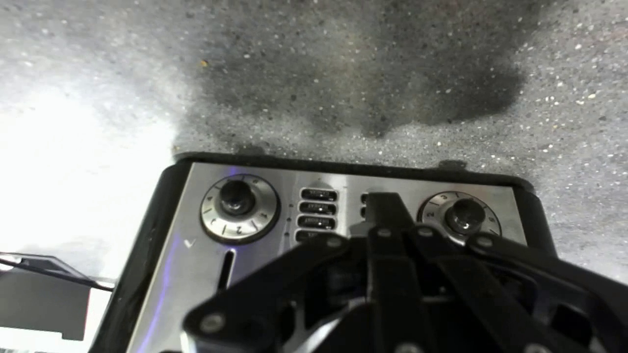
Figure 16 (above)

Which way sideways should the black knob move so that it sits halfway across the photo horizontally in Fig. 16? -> left
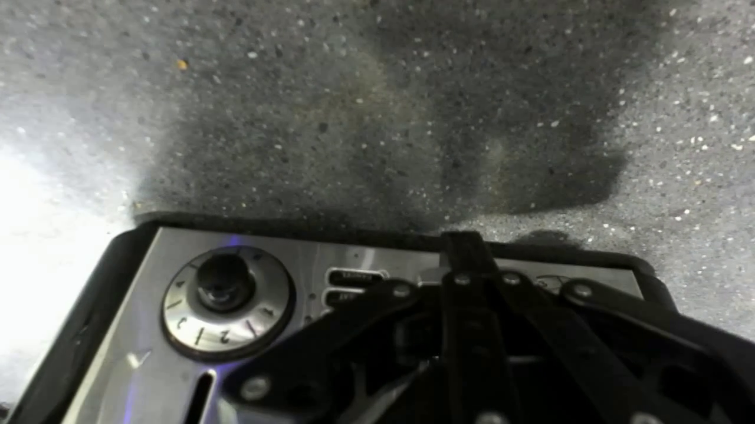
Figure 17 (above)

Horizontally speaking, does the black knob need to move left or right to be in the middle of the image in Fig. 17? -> right
